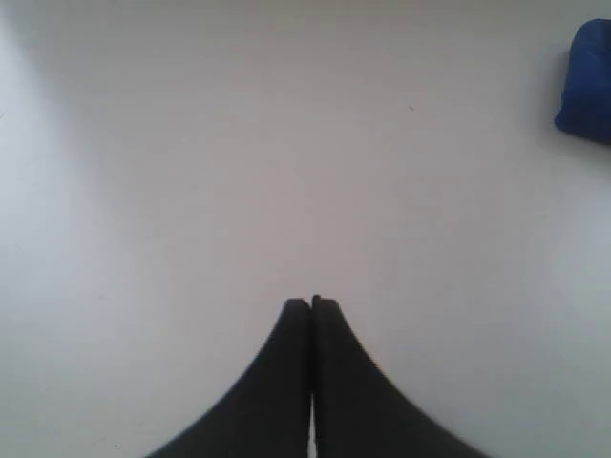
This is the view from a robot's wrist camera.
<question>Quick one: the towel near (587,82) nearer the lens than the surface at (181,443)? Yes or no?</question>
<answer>no</answer>
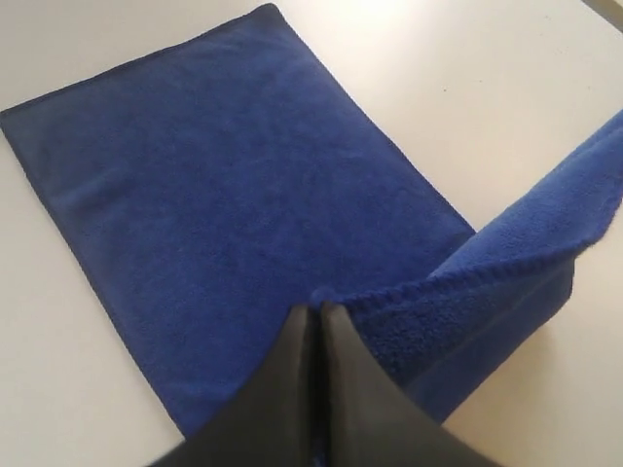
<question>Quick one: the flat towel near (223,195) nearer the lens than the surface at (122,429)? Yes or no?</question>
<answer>no</answer>
